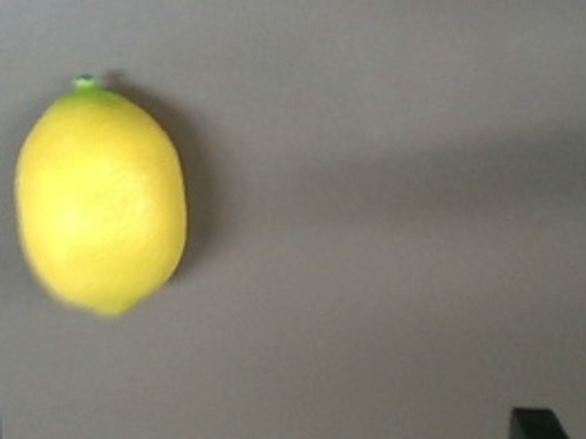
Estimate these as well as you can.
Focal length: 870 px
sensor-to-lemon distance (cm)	31.8
